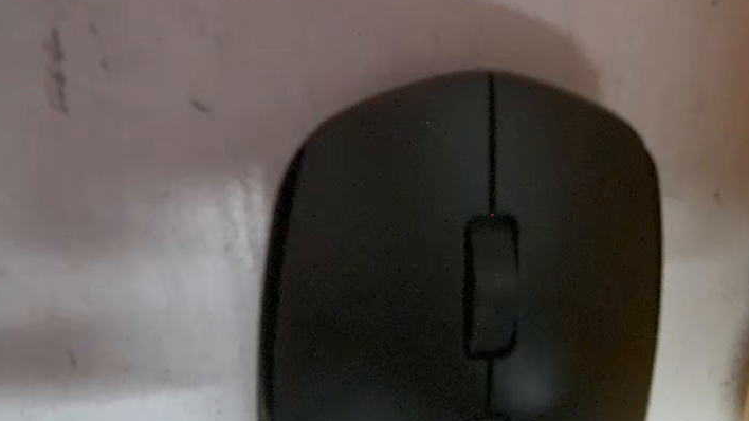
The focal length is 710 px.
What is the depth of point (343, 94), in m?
0.098
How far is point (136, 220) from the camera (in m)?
0.099
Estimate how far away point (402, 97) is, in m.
0.087
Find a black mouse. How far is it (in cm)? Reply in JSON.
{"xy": [463, 238], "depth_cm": 8.8}
